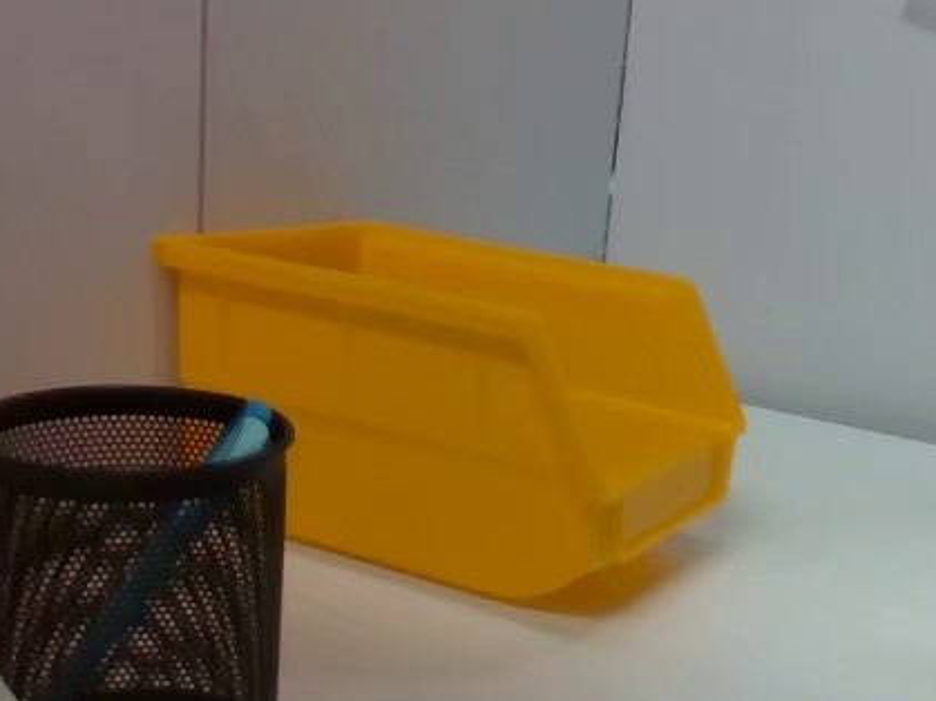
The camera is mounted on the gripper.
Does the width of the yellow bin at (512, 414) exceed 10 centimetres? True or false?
true
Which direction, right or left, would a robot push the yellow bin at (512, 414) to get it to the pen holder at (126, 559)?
left
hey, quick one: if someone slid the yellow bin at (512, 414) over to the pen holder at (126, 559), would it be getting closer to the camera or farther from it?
closer
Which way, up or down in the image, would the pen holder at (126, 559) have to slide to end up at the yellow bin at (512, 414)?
up
